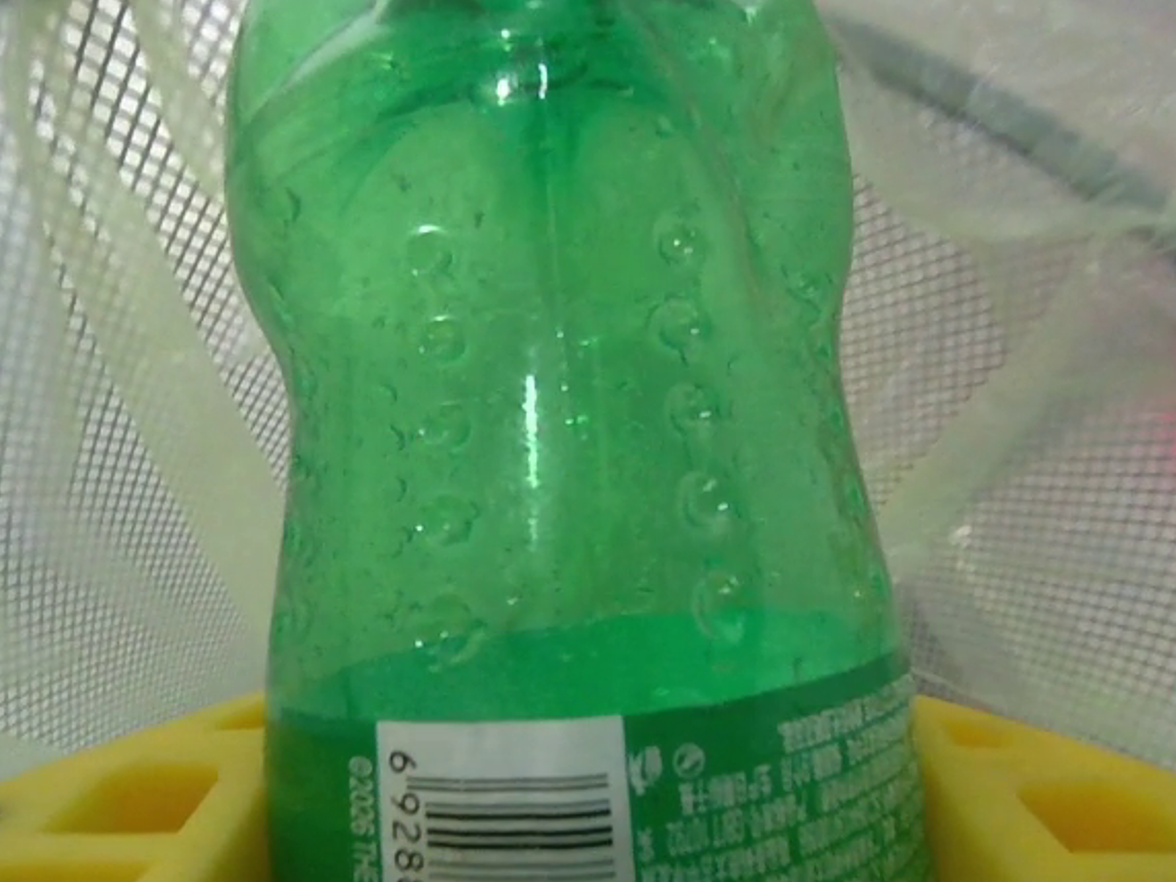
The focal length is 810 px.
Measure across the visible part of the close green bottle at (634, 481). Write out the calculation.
Actual span ≈ 5.6 cm
Edge pixels: (287, 506), (857, 466)
Span in pixels = √((857 - 287)² + (506 - 466)²) = 571 px
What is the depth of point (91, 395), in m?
0.146
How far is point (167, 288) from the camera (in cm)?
14.5
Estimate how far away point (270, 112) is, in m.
0.081
